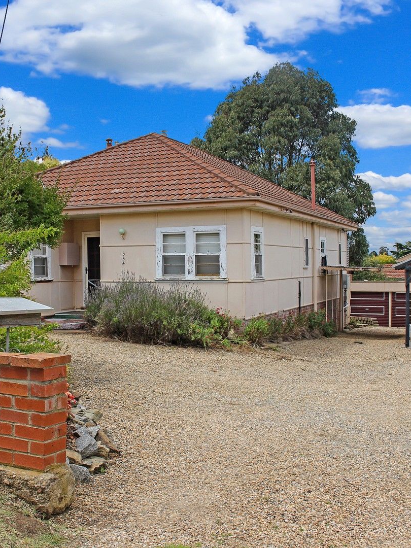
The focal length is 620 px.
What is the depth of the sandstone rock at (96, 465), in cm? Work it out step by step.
Endpoints: (81, 462), (106, 462)
Physical size ≈ 20.8 cm
Size in the image = 106 - 81 = 25 px
Distance from the camera = focal length × physical size / size in the image = 620 × 20.8 / 25 = 515.8 cm
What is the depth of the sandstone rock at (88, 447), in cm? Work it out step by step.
Endpoints: (79, 436), (92, 455)
Physical size ≈ 20.3 cm
Size in the image = √((92 - 79)² + (455 - 436)²) = 23 px
Distance from the camera = focal length × physical size / size in the image = 620 × 20.3 / 23 = 547.2 cm
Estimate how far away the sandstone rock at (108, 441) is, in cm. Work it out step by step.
Endpoints: (97, 432), (120, 451)
Physical size ≈ 27.1 cm
Size in the image = √((120 - 97)² + (451 - 432)²) = 30 px
Distance from the camera = focal length × physical size / size in the image = 620 × 27.1 / 30 = 560.1 cm
